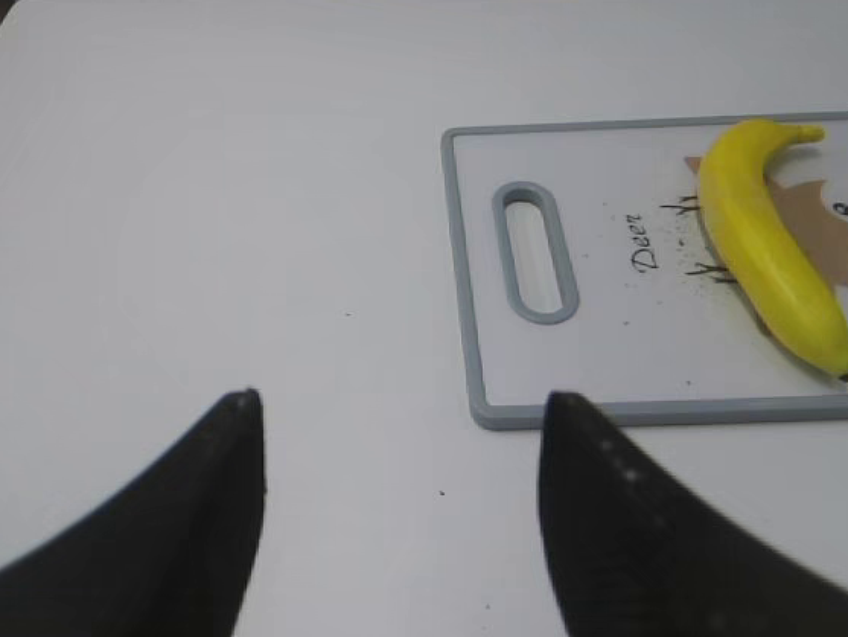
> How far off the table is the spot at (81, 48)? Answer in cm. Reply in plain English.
The spot at (81, 48) is 0.0 cm above the table.
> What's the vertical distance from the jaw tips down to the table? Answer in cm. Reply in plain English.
The tool tip's height over the table is 23.7 cm.
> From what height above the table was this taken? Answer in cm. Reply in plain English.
The lens's height over the table is 34.8 cm.
